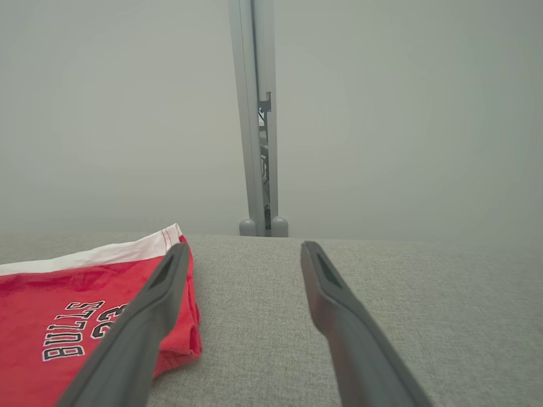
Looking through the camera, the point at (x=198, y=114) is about 56 cm away.
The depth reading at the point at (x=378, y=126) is 55 cm.
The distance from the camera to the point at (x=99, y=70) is 53 cm.
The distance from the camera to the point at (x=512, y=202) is 57 cm.
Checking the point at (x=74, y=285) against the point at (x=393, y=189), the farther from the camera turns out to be the point at (x=393, y=189).
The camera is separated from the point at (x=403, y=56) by 50 cm.
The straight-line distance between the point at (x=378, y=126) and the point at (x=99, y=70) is 55 cm.
